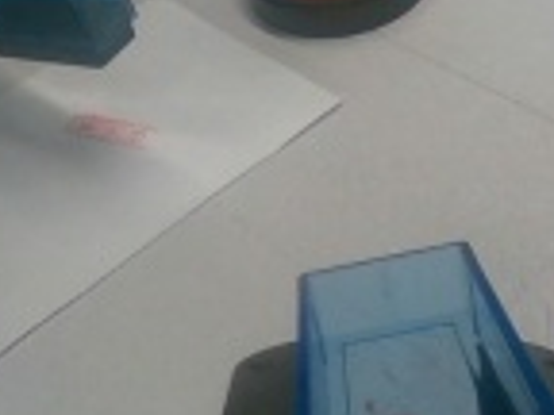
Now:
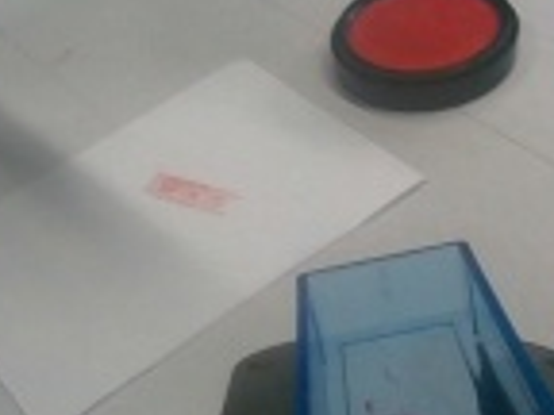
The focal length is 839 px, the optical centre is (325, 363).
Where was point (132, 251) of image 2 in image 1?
[53, 190]
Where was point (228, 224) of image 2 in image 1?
[148, 158]
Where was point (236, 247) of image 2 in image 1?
[156, 179]
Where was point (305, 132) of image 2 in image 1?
[222, 63]
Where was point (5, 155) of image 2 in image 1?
out of view
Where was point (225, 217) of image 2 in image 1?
[144, 151]
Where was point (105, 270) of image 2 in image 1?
[26, 210]
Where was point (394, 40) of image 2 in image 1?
out of view
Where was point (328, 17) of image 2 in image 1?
out of view
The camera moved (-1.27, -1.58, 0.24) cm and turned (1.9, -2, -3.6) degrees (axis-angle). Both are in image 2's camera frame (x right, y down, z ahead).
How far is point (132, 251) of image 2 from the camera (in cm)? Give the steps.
Same point in image 1: (53, 190)
Lens distortion: small
With the camera's turn undone = (53, 190) rotated by (-1.9, 2, 3.6) degrees = (97, 205)
Disparity in y = 205 - 251 = -46 px
Pixels from centre = 205 - 363 = -158 px
Depth = (focal length * move down - pixels from centre * move ahead) / disparity = (839 * (-1.58) - (-158) * 0.24) / (-46) = (-1325.62 - (-37.92)) / (-46) = -1287.7 / (-46) = 28.0 cm
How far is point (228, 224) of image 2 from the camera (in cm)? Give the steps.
Same point in image 1: (148, 158)
Lens distortion: small
With the camera's turn undone = (148, 158) rotated by (-1.9, 2, 3.6) degrees = (192, 179)
Disparity in y = 179 - 224 = -45 px
Pixels from centre = 179 - 363 = -184 px
Depth = (focal length * move down - pixels from centre * move ahead) / disparity = (839 * (-1.58) - (-184) * 0.24) / (-45) = (-1325.62 - (-44.16)) / (-45) = -1281.46 / (-45) = 28.5 cm
